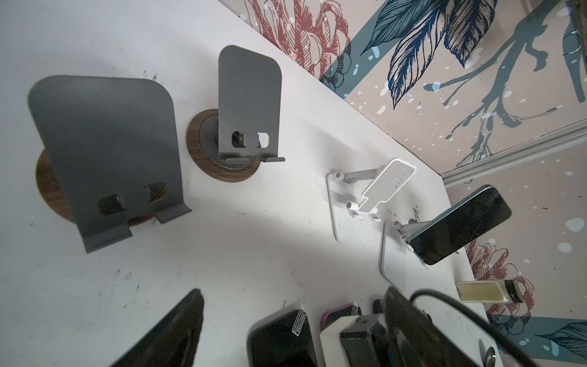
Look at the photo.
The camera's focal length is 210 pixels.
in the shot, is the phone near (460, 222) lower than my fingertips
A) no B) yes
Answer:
A
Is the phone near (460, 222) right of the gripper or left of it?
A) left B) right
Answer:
B
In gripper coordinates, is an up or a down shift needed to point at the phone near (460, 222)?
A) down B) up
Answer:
A
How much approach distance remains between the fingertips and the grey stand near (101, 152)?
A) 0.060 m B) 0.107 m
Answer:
A
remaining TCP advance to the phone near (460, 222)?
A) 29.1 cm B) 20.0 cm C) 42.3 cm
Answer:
B
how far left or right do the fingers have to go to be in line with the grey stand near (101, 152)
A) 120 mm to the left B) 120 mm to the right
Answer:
A
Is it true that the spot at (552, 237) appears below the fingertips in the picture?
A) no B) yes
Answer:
A
